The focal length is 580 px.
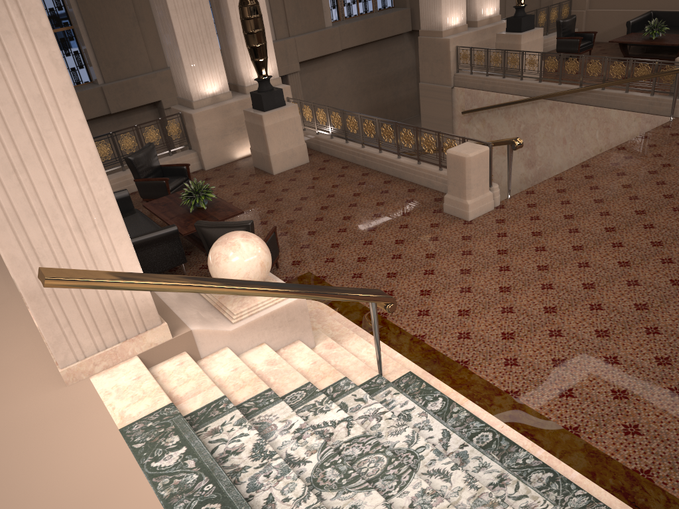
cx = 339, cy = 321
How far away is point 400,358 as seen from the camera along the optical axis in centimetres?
513

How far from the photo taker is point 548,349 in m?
4.96

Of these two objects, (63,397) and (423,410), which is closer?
(63,397)

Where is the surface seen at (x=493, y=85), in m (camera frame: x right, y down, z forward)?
(3.13, -4.79, 11.86)

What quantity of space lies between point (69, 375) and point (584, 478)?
3.42 metres

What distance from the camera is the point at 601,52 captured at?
13416 mm

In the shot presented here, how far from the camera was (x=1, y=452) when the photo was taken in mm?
3361

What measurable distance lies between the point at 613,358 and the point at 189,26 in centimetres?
833

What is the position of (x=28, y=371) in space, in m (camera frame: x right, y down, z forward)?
(-2.14, 0.34, 4.01)

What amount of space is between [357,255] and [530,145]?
6.64m

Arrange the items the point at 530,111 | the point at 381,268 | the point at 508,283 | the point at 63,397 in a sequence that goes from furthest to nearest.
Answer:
the point at 530,111, the point at 381,268, the point at 508,283, the point at 63,397

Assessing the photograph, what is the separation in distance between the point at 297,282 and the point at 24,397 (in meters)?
3.29

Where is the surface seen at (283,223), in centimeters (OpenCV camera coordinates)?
(-76, -132, 789)

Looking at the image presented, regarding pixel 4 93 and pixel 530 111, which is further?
pixel 530 111

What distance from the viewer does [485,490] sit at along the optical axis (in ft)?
10.9

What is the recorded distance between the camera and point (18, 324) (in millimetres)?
4585

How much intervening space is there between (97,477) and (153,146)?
23.2 feet

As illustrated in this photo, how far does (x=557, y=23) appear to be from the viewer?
42.5 ft

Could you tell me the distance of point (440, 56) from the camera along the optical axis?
12610mm

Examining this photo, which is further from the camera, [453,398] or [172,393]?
[453,398]

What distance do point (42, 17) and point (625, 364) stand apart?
15.0 ft

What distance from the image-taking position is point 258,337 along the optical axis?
14.9 ft

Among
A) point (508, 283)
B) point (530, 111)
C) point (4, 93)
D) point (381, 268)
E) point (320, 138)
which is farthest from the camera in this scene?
point (530, 111)
